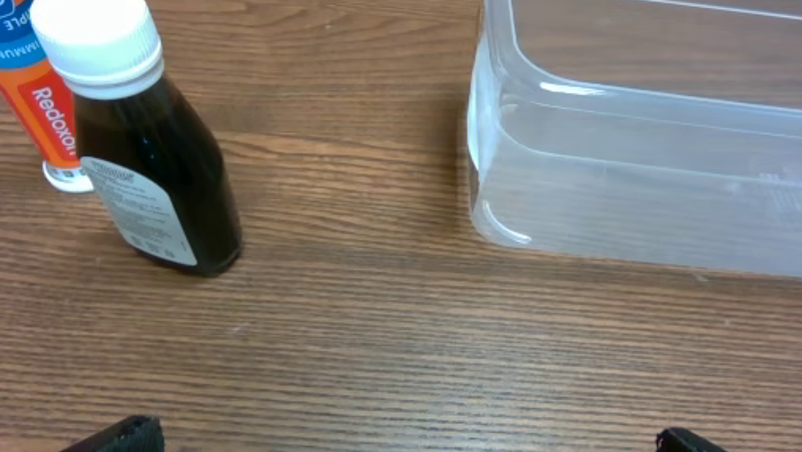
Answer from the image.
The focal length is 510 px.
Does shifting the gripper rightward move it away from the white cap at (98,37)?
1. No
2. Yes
2
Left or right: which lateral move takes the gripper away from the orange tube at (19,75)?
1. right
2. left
1
